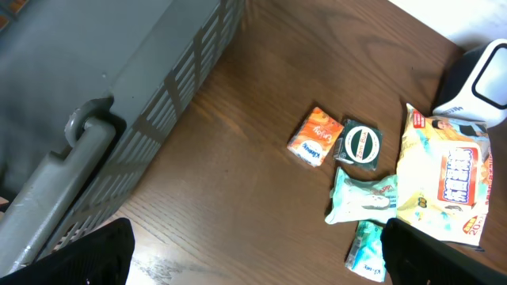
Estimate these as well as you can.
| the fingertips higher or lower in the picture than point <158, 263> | higher |
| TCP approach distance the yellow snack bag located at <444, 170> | 250 mm |
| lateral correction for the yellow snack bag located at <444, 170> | right |
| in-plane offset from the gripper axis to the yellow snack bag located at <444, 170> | 280 mm right and 130 mm down |
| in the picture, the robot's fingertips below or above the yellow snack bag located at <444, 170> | below |
